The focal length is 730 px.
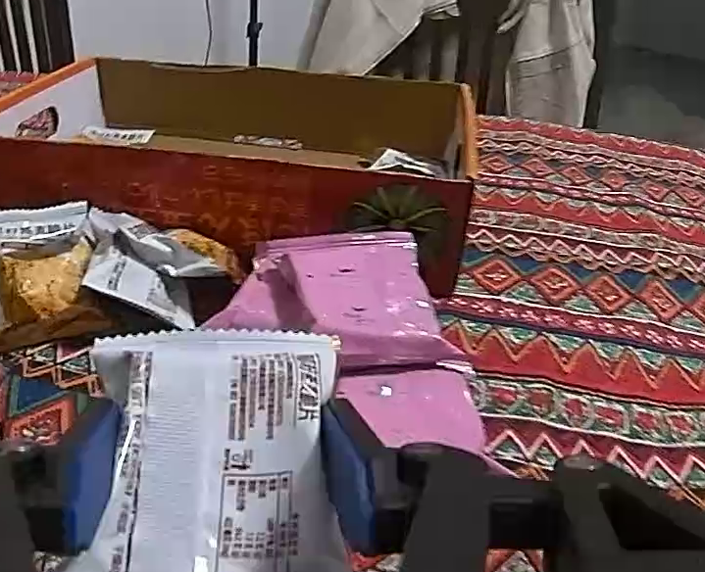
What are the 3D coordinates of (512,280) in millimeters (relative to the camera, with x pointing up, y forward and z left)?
(2, 421, -94)

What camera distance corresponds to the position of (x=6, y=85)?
739mm

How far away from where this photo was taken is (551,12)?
121.5 centimetres

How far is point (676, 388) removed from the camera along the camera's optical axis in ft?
1.108

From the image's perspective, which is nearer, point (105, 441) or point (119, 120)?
point (105, 441)

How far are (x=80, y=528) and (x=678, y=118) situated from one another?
2633 millimetres

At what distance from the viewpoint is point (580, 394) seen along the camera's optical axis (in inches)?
13.00

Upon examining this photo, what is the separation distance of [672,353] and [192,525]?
32.0 cm

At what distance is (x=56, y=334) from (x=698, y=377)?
322 millimetres

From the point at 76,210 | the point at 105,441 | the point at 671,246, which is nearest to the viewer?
the point at 105,441

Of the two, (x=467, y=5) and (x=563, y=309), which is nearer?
(x=563, y=309)

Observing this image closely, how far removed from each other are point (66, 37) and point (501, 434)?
1.210 m

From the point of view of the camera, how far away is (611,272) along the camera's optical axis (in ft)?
1.439

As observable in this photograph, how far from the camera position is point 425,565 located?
7.1 cm

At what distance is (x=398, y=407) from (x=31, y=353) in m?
0.173

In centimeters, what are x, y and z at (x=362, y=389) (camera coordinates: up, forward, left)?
(-4.1, 29.1, -0.4)

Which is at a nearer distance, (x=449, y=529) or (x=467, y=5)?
(x=449, y=529)

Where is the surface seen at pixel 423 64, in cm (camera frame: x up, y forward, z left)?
(41.7, 133.8, -14.3)

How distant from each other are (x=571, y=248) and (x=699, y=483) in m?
0.218

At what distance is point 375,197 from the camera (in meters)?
0.375

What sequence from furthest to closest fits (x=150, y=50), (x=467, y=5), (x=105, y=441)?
(x=150, y=50) → (x=467, y=5) → (x=105, y=441)

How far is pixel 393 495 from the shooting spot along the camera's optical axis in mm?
97

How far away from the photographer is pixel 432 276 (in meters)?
0.393
